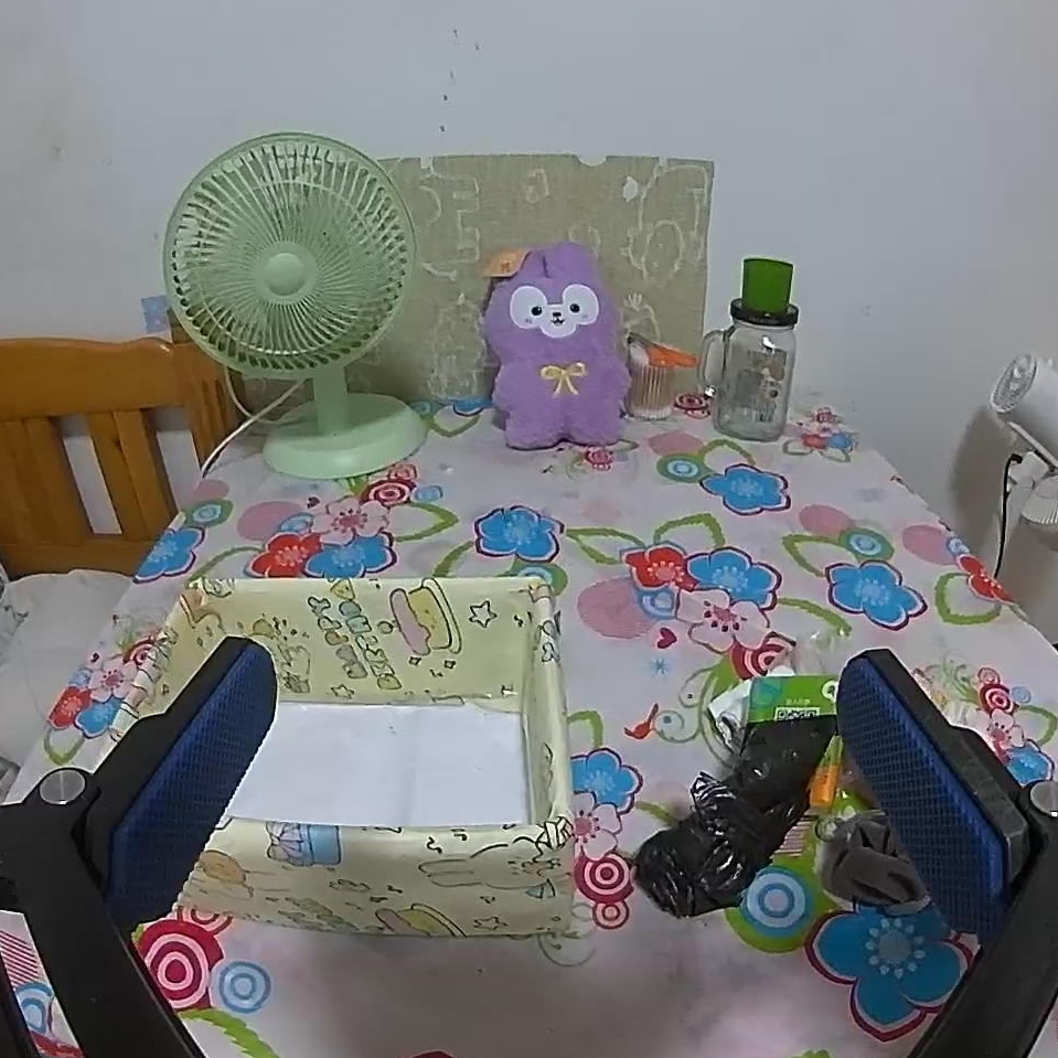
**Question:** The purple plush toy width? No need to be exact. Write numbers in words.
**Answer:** One hundred twenty-four millimetres.

